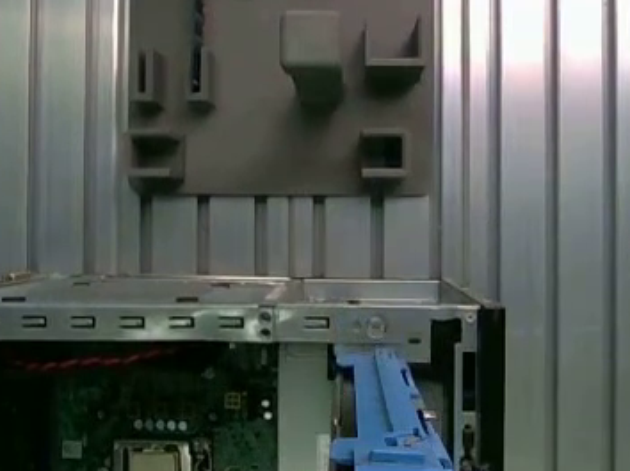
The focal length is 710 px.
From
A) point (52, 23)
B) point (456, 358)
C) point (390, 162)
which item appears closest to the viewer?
point (456, 358)

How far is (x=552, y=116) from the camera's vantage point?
0.474 metres

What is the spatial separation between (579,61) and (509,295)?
168 millimetres

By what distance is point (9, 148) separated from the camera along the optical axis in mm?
493

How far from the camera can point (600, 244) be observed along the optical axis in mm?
471

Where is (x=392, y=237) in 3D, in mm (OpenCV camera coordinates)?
(53, 1, 478)

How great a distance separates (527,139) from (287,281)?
19.0 cm

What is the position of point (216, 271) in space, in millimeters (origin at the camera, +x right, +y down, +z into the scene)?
(-67, 24, 484)

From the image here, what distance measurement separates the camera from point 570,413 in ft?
1.556

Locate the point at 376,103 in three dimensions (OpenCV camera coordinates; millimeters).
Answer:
(42, -89, 472)

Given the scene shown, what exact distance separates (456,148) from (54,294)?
0.271 meters

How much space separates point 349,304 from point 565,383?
0.764 ft

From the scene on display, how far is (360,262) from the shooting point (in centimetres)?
48.0

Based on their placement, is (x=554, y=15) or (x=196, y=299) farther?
(x=554, y=15)

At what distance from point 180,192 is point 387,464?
1.194ft

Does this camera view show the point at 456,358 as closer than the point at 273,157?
Yes

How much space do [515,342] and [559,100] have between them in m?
0.168

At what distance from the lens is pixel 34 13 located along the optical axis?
0.491 meters

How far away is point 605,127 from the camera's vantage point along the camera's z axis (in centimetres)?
47.1

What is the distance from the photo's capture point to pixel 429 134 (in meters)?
0.471

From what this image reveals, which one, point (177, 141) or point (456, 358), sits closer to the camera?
point (456, 358)

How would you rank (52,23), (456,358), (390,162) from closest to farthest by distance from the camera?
(456,358)
(390,162)
(52,23)

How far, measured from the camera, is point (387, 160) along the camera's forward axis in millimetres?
453
